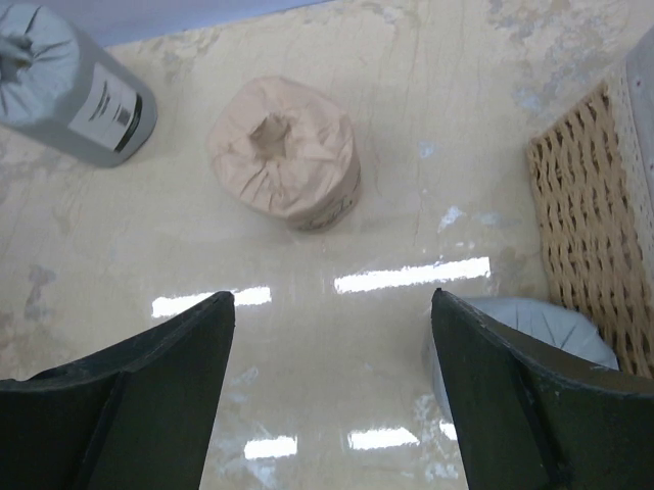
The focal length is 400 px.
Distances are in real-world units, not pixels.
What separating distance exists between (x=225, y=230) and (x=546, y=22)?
0.379 meters

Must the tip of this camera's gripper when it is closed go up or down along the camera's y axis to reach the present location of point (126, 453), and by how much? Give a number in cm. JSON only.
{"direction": "down", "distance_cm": 2.0}

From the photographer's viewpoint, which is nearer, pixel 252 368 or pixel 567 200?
pixel 567 200

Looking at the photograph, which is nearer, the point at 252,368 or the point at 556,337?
the point at 556,337

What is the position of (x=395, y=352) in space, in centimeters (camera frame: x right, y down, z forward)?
(5.6, 9.3, 36.9)

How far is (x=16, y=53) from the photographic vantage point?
31.7cm

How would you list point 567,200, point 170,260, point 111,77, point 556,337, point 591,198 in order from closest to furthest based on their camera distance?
point 556,337
point 591,198
point 567,200
point 111,77
point 170,260

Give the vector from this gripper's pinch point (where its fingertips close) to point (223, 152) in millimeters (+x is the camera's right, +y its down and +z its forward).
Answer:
(-79, -89, 139)

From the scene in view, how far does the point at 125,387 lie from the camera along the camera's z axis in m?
0.074

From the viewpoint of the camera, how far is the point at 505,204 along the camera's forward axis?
0.375m

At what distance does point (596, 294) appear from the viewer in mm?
289

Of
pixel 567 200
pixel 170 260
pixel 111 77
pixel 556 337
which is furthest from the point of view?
pixel 170 260

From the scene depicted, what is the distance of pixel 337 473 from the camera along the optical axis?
1.187ft

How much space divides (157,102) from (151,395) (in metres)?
0.420

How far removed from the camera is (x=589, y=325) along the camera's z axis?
0.253m

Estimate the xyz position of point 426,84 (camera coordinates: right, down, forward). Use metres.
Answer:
(0.091, -0.166, 0.398)

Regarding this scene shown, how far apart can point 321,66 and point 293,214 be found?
8.21 inches

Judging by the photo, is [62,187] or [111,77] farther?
[62,187]

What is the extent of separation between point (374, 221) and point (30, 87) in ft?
0.995

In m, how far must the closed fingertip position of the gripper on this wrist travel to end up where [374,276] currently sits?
0.234

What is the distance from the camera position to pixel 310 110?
0.281 meters

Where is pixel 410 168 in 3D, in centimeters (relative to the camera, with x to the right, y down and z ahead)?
(7.3, -8.0, 38.9)

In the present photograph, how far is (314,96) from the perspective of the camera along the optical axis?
0.286 meters

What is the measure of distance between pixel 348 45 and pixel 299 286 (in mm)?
252

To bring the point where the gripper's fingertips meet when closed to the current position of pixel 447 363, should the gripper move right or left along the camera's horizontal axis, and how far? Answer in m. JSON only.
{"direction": "right", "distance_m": 0.038}

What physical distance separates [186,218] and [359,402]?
24.7 cm

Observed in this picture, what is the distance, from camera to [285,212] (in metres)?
0.283
